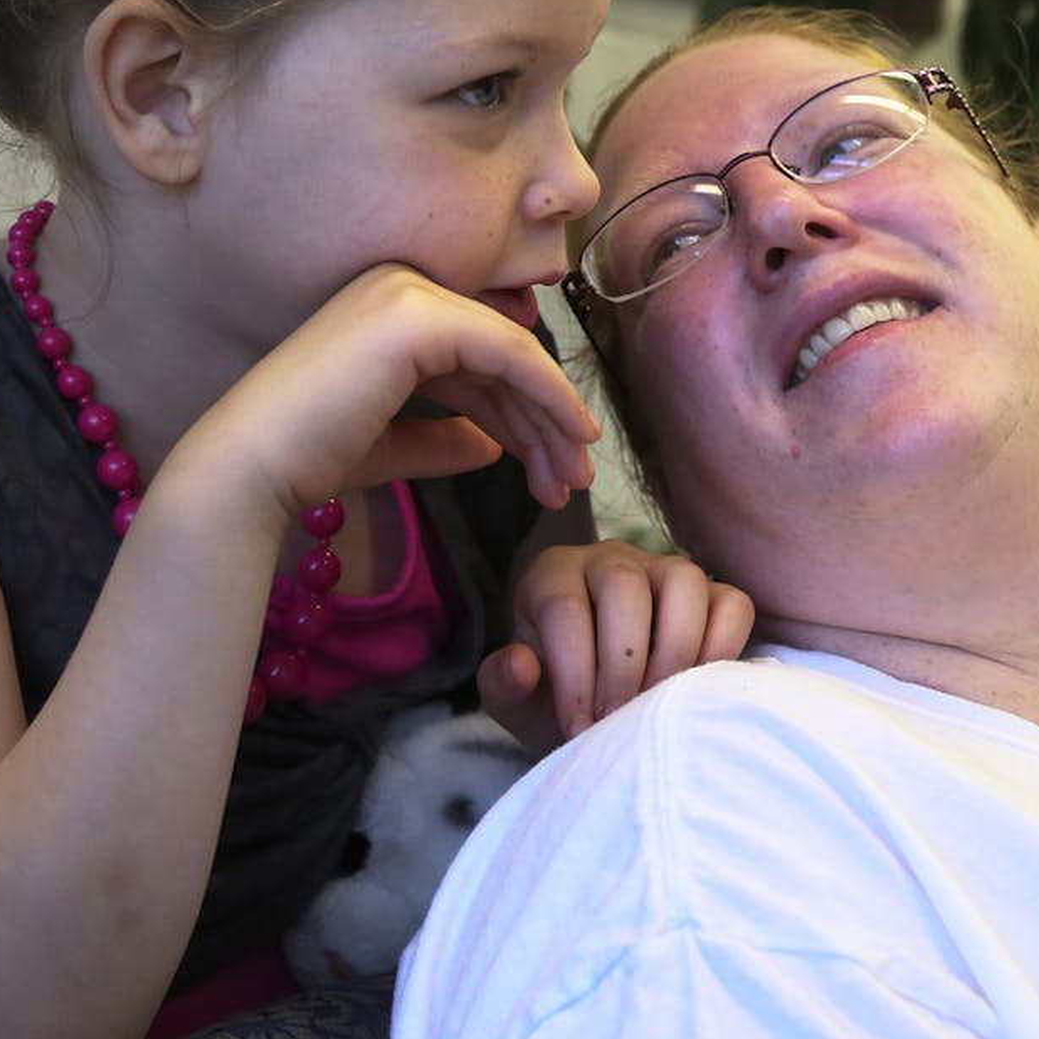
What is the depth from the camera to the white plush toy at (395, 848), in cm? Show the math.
Edge pixels: (485, 713), (303, 984)
Physical span across the view ~ 18.0 cm
Span in pixels = sqrt((485 - 303)**2 + (984 - 713)**2) = 326 px
Focal length ~ 2180 px
Distance = focal length * physical span / span in pixels = 2180 * 18.0 / 326 = 120.4 cm
